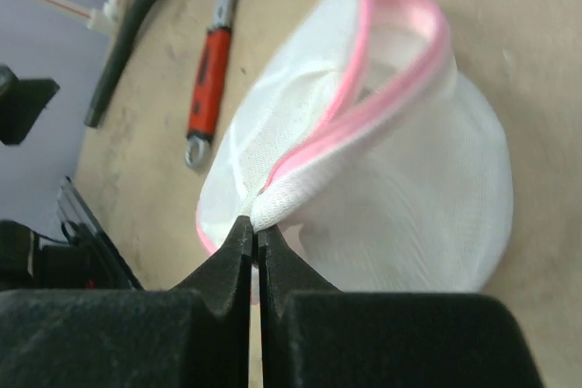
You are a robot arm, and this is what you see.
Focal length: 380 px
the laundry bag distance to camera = 16.0 centimeters
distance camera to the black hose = 53.9 centimeters
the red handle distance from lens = 34.4 centimeters
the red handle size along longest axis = 10.1 centimeters
